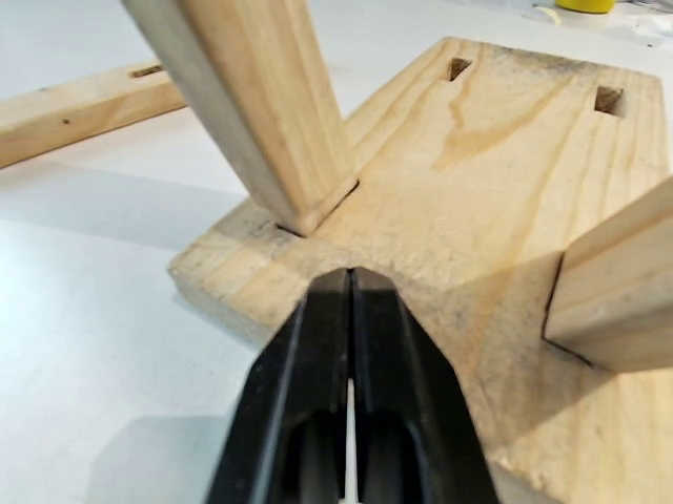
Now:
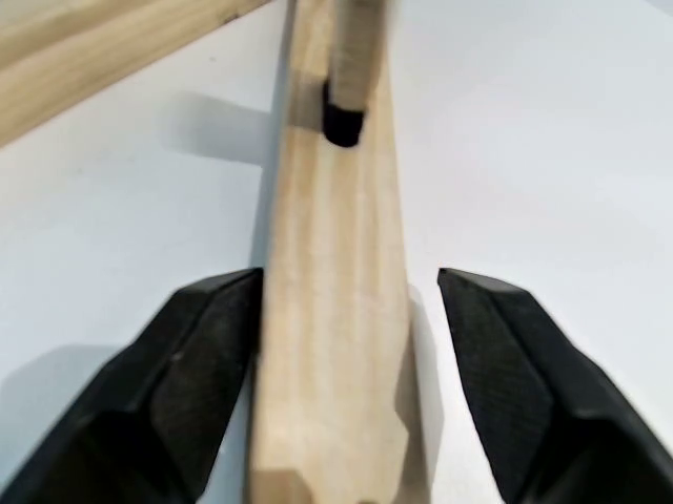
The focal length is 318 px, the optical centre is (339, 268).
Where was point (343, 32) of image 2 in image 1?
moved
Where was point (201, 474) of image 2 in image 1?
on the gripper
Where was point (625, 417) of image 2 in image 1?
on the gripper
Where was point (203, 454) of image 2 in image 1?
on the gripper
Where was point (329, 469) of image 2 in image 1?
out of view
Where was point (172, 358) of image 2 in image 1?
on the gripper
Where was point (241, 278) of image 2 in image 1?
on the gripper
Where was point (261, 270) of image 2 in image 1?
on the gripper
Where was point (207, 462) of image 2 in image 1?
on the gripper
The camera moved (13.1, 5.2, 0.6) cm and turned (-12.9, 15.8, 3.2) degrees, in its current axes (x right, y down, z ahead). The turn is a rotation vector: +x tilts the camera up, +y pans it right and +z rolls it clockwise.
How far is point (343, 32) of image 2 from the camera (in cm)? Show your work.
Match in image 1: it moved, so can't triangulate
Depth by eye ≈ 7.3 cm
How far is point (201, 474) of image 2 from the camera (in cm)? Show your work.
Match in image 1: it moves with the camera, so can't triangulate
Depth by eye ≈ 6.4 cm
